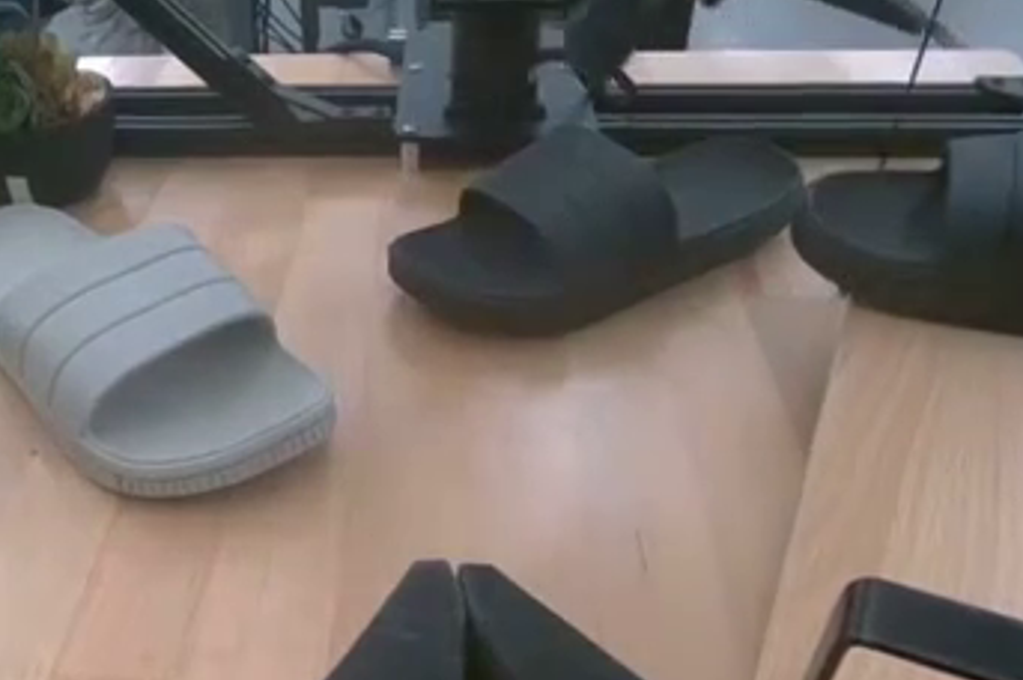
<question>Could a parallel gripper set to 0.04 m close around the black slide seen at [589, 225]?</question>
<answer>nope</answer>
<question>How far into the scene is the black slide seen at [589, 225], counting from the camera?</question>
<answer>0.457 m</answer>
